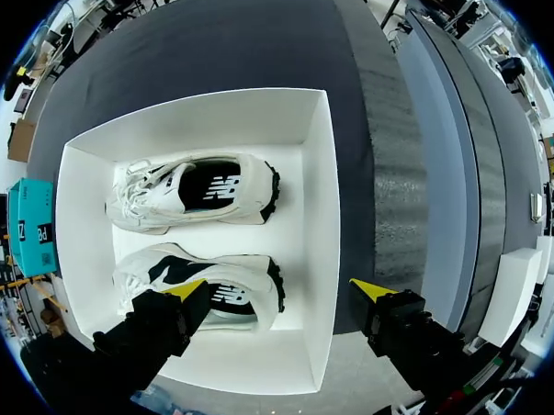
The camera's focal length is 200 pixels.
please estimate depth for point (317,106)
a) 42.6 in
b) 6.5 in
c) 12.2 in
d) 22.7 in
b

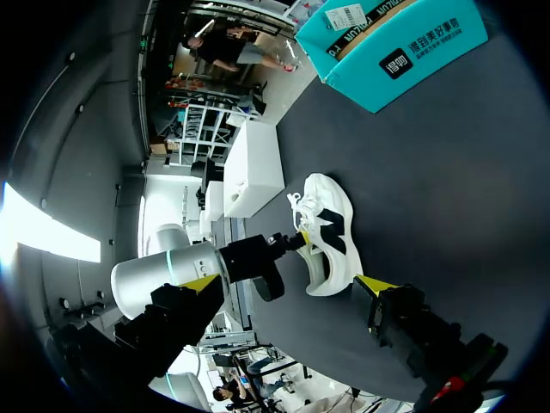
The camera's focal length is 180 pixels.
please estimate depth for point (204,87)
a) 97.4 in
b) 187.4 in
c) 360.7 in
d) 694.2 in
a

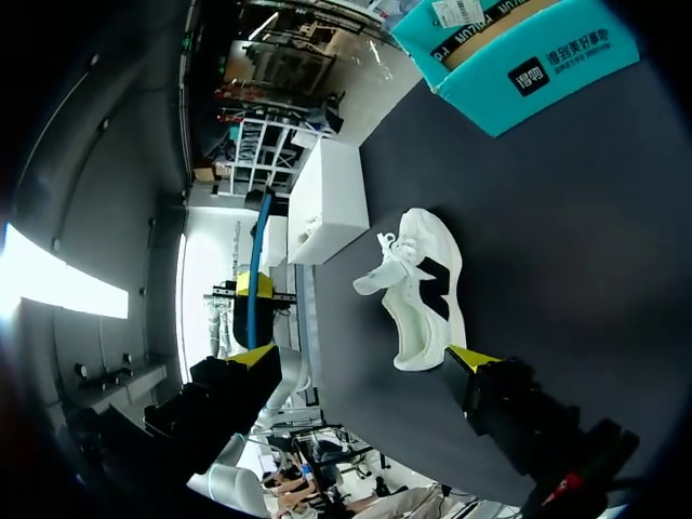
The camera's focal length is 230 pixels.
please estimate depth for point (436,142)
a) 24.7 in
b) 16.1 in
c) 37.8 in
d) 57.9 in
b

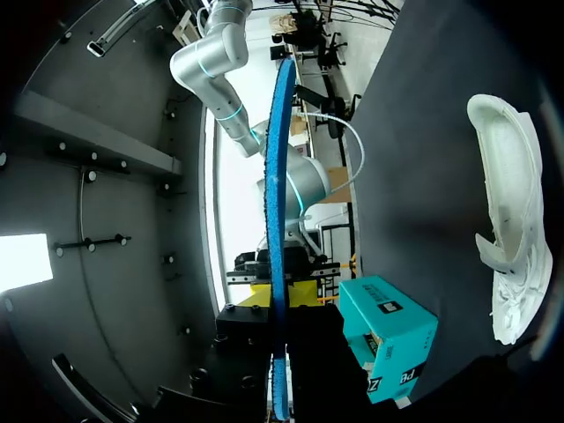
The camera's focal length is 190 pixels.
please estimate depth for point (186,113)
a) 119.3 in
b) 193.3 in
a

